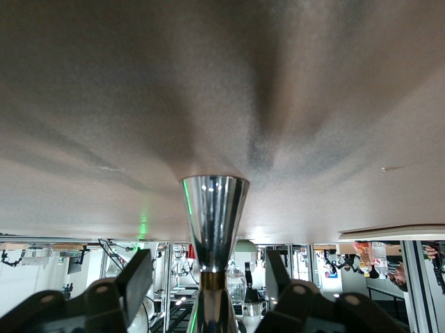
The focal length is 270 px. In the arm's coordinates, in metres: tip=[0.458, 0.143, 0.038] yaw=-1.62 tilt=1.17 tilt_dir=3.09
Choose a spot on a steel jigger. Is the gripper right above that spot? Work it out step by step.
Steel jigger: pixel (214, 208)
Spot straight below the gripper: (207, 193)
Error right in the picture ≈ 0.006 m
Error up in the picture ≈ 0.038 m (measured parallel to the ground, though from here the point appears below the landing spot)
Picture right, in the arm's axes = (cos(yaw), sin(yaw)) = (cos(-1.62), sin(-1.62)) = (-0.049, -0.999)
Picture up, in the arm's axes = (-sin(yaw), cos(yaw)) = (0.999, -0.049)
Move = error right · picture right + error up · picture up = 0.006 · (-0.049, -0.999) + 0.038 · (0.999, -0.049) = (0.038, -0.008) m
New position = tip + move = (0.458, 0.143) + (0.038, -0.008) = (0.496, 0.135) m
Length of the move = √(0.038² + (-0.008)²) = 0.039 m
Lined up (within 0.02 m)? 0.039 ≥ 0.02, so no
